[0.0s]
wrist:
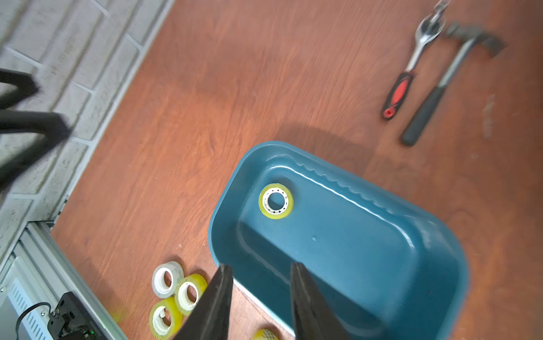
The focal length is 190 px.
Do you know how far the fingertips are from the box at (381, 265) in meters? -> 0.207
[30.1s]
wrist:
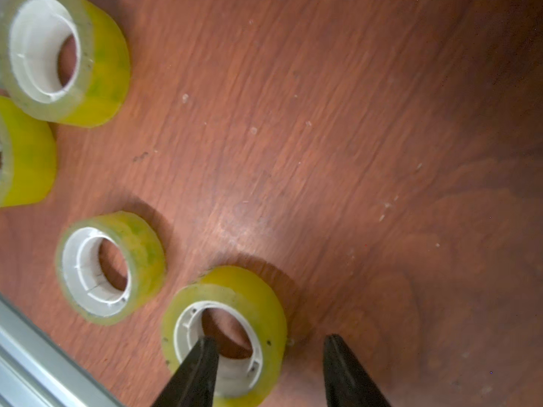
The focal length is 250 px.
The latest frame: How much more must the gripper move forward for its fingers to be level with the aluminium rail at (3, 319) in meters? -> 0.038
